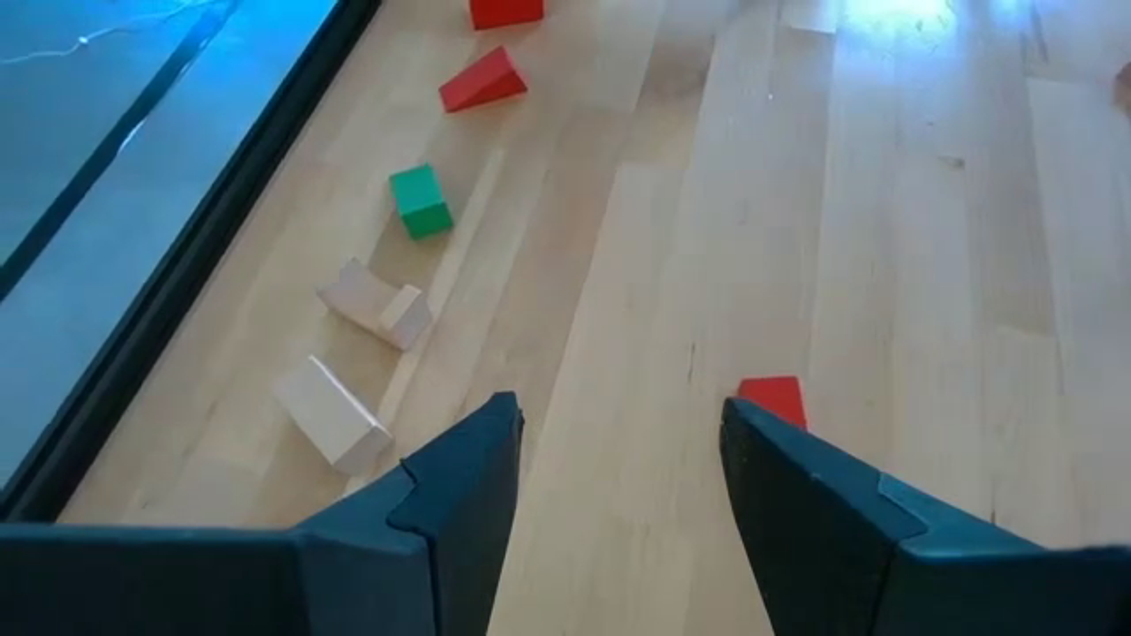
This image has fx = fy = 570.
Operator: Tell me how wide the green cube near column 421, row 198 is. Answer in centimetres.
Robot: Approximately 3.2 centimetres.
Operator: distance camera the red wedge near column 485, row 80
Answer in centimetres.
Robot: Approximately 43.9 centimetres.
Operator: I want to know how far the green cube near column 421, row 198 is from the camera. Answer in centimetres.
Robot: Approximately 37.8 centimetres.
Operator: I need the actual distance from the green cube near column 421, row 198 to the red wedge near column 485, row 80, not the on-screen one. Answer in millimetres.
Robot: Approximately 126 millimetres.
